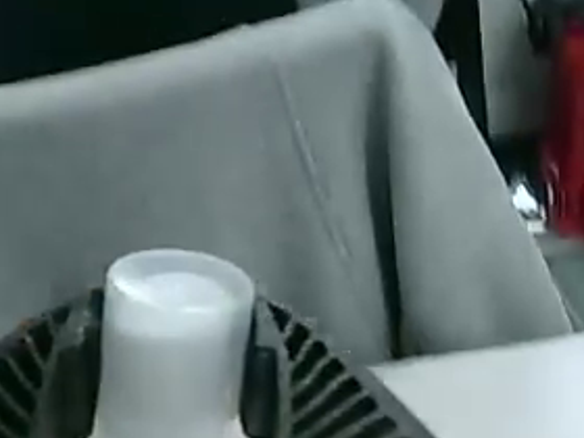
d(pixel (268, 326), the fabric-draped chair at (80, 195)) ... 352 millimetres.
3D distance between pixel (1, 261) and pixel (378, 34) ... 226 millimetres.
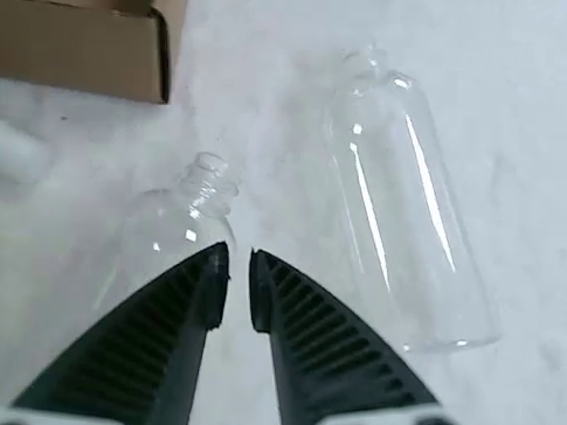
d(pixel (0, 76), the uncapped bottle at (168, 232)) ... 84 millimetres.
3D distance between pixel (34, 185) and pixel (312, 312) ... 121 millimetres.
